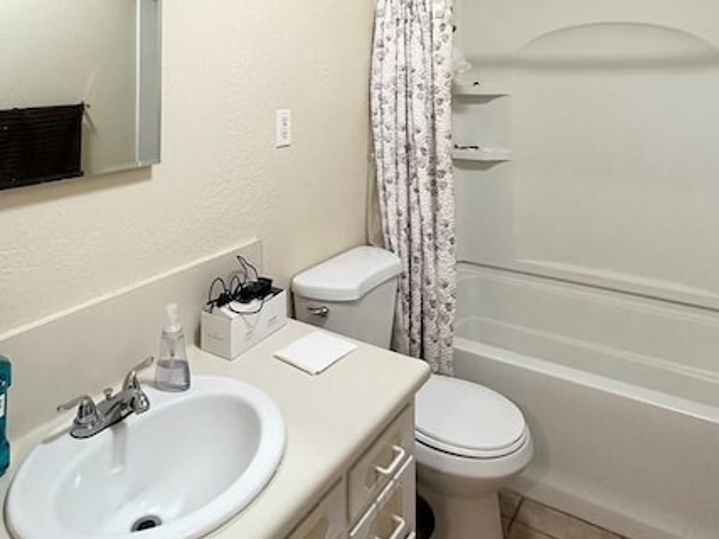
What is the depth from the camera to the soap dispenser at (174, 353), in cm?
125.3
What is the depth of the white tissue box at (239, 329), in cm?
141.7
